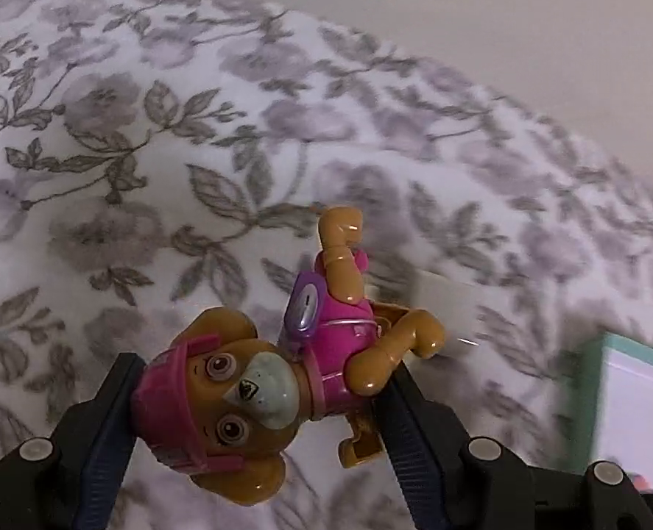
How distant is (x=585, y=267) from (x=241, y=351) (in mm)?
314

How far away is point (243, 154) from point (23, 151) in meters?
0.160

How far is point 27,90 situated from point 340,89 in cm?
25.6

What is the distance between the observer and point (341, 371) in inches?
3.97

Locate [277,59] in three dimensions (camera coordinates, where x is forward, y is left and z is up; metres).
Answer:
(0.346, 0.037, 0.170)

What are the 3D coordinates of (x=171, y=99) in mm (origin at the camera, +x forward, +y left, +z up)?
(305, 112, 123)

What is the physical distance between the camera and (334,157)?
307mm

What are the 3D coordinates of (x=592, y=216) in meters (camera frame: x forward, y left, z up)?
(0.344, -0.233, 0.039)

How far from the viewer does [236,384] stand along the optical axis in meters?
0.090

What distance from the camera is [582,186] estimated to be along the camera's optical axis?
1.177ft

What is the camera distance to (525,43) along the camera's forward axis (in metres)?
0.359

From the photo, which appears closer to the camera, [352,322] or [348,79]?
[352,322]

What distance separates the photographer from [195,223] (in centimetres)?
26.4

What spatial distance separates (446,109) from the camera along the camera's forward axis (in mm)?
360

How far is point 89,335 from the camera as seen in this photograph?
21.9cm

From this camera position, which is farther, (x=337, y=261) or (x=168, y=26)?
(x=168, y=26)

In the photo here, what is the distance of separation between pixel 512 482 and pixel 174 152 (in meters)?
0.278

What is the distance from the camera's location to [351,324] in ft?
0.347

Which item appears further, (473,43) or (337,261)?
(473,43)

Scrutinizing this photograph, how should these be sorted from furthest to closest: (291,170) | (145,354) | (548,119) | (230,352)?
(548,119) > (291,170) > (145,354) > (230,352)

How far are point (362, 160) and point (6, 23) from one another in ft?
1.238

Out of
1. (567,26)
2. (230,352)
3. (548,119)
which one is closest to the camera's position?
(230,352)

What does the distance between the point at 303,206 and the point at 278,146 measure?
0.159 feet
